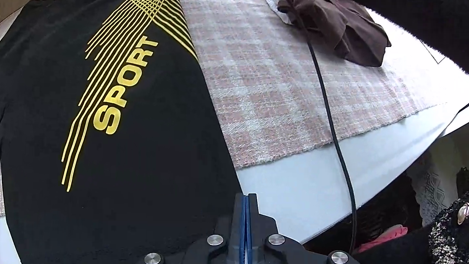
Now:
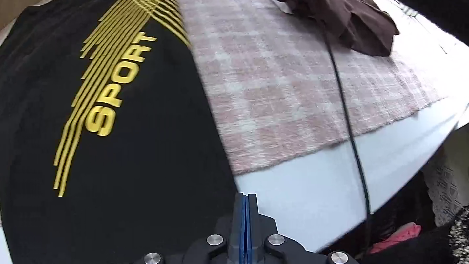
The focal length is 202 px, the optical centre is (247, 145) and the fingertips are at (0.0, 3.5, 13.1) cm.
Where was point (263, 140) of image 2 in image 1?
[266, 138]
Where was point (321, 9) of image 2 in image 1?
[318, 21]
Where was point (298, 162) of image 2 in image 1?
[296, 159]
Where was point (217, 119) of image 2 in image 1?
[226, 118]
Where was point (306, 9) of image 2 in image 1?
[305, 21]
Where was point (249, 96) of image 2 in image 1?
[254, 99]
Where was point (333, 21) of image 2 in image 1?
[329, 33]
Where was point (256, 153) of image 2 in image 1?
[260, 149]
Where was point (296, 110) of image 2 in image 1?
[294, 114]
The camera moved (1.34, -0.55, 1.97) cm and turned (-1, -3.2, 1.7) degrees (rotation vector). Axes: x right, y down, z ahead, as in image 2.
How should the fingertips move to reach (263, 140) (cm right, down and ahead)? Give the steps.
In image 1: (266, 138)
Lens distortion: small
Corrected for the turn = (266, 138) rotated by (1, 3.2, -1.7) degrees = (277, 134)
Disparity in x = 277 − 263 = 14 px
Pixels from centre = 277 − 247 = 30 px
Depth = (focal length × move right − pixels from centre × move ahead) / disparity = (202 × 1.34 − 30 × 1.97) / 14 = (270.68 − 59.1) / 14 = 211.58 / 14 = 15.1 cm
Right of the camera = (x − centre x) × depth / focal length = (263 − 247) × 15.1 / 202 = 1.2 cm
Down from the camera = (y − centre y) × depth / focal length = (140 − 145) × 15.1 / 202 = -0.4 cm
From the fingertips = (right, down, depth) − fingertips = (1.2, -0.4, 15.1) − (0.0, 3.5, 13.1) = (1.2, -3.9, 2.0) cm
Would the fingertips close on that exact spot? no
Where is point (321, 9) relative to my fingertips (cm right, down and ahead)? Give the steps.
In image 1: (318, 21)
Lens distortion: too large to triangulate
Depth ≈ 20.9 cm
Right of the camera ≈ 9.7 cm
Down from the camera ≈ -17.9 cm
From the fingertips = (right, down, depth) − fingertips = (9.7, -17.9, 20.9) − (0.0, 3.5, 13.1) = (9.7, -21.4, 7.8) cm
Would the fingertips close on that exact spot? no
